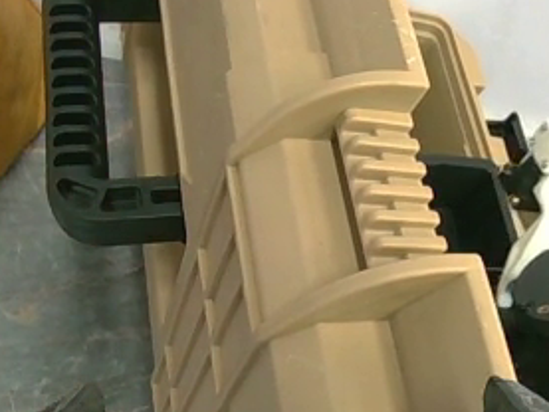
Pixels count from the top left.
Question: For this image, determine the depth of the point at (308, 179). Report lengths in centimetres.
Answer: 20.8 cm.

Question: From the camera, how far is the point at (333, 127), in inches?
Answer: 8.3 in.

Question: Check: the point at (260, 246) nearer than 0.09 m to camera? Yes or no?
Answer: No.

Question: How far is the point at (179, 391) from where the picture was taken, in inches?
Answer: 12.1 in.

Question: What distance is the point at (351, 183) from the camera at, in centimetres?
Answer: 20.2 cm.

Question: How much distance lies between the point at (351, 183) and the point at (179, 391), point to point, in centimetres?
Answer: 14.5 cm.

